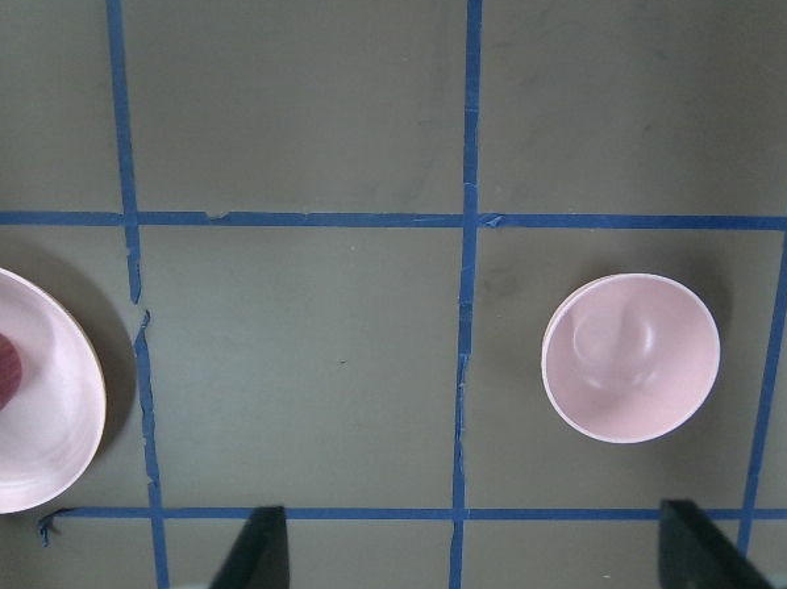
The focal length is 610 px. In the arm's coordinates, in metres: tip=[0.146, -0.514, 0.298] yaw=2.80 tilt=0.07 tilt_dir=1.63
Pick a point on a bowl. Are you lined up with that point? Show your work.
Bowl: pixel (54, 417)
Where the gripper would land: (432, 311)
Offset right in the image ≈ -0.289 m
Offset up in the image ≈ -0.075 m
Image right, in the arm's axes = (cos(yaw), sin(yaw)) = (cos(2.80), sin(2.80)) = (-0.942, 0.335)
Image up, in the arm's axes = (-sin(yaw), cos(yaw)) = (-0.335, -0.942)
Move = offset right × image right + offset up × image up = -0.289 × (-0.942, 0.335) + (-0.075) × (-0.335, -0.942) = (0.297, -0.026) m
Target = tip + move = (0.146, -0.514) + (0.297, -0.026) = (0.443, -0.540) m
Distance to move = √(0.297² + (-0.026)²) = 0.298 m
Lined up (within 0.02 m)? 0.298 ≥ 0.02, so no
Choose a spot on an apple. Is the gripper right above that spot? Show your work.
Apple: pixel (9, 360)
Where the gripper would land: (432, 311)
Offset right in the image ≈ -0.301 m
Offset up in the image ≈ -0.024 m
Image right, in the arm's axes = (cos(yaw), sin(yaw)) = (cos(2.80), sin(2.80)) = (-0.942, 0.335)
Image up, in the arm's axes = (-sin(yaw), cos(yaw)) = (-0.335, -0.942)
Move = offset right × image right + offset up × image up = -0.301 × (-0.942, 0.335) + (-0.024) × (-0.335, -0.942) = (0.292, -0.078) m
Target = tip + move = (0.146, -0.514) + (0.292, -0.078) = (0.438, -0.592) m
Distance to move = √(0.292² + (-0.078)²) = 0.302 m
Lined up (within 0.02 m)? 0.302 ≥ 0.02, so no
